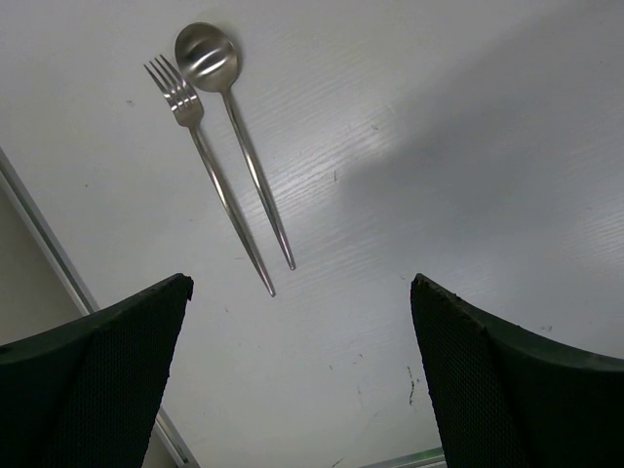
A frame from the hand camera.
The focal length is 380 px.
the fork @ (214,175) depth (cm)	33.4
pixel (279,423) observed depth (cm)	39.3
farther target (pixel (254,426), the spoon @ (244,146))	pixel (254,426)
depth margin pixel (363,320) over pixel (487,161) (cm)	5.6
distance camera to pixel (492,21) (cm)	26.3
